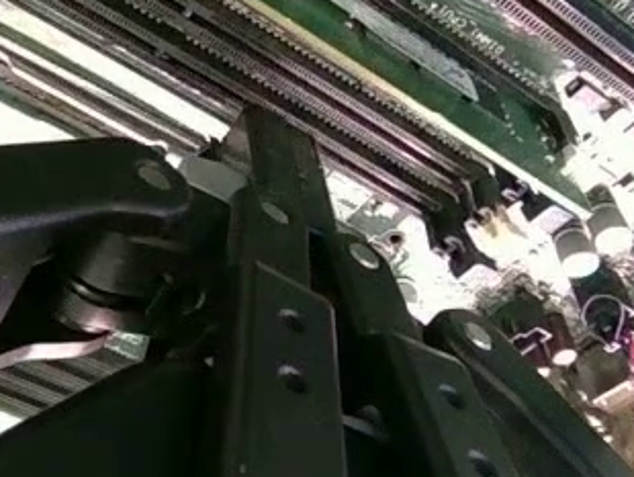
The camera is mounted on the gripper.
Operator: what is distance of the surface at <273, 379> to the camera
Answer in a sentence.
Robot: I'd estimate 81 mm.
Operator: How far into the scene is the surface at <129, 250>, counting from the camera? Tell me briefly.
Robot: Close to 105 mm.
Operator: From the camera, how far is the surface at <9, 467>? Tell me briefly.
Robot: Depth: 64 mm.
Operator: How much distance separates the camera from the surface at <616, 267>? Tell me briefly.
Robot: 204 mm, roughly.
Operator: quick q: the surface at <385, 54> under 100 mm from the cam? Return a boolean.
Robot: false
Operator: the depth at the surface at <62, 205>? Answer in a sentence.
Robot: The depth is 94 mm.
